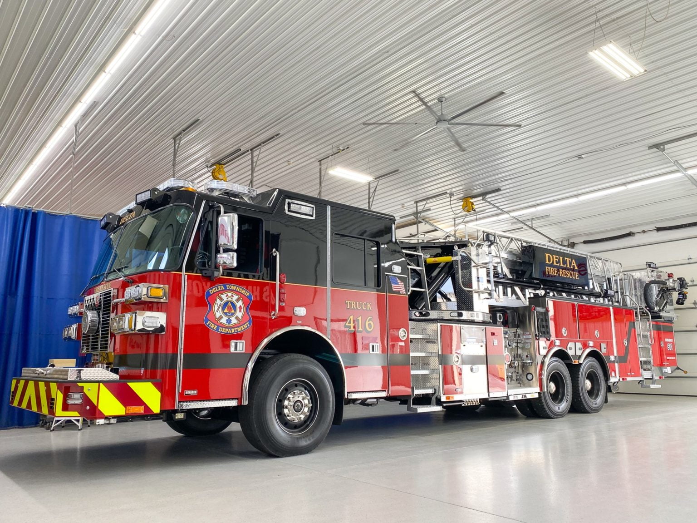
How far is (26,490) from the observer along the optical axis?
443cm

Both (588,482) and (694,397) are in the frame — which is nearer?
(588,482)

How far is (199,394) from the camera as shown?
5.23 metres

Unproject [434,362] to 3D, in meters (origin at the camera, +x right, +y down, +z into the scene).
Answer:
(1.27, 1.48, 7.66)

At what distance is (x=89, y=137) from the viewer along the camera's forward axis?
1206 cm

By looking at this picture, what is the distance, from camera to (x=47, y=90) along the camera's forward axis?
394 inches

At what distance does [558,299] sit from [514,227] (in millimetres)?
10273

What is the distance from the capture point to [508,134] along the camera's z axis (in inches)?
480

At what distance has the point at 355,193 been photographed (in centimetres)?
1656

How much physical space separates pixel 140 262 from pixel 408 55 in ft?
19.9

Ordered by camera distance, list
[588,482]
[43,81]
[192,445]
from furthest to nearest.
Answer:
[43,81] > [192,445] > [588,482]

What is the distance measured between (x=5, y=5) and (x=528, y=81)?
349 inches

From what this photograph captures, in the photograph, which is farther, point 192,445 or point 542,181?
point 542,181

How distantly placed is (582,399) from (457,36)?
7168mm

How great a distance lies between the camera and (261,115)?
11273mm

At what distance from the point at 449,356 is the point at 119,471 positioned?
4.63m

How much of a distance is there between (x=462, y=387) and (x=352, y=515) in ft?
14.7

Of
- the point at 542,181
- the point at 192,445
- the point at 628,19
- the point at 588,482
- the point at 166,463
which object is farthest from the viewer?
the point at 542,181

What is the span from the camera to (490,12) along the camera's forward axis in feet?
26.6

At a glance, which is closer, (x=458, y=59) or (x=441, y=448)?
(x=441, y=448)

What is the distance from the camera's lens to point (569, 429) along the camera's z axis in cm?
826

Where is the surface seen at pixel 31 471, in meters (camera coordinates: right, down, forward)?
(-3.17, 2.09, 5.23)

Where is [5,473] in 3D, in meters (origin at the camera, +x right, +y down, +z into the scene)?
(-3.34, 2.07, 5.09)
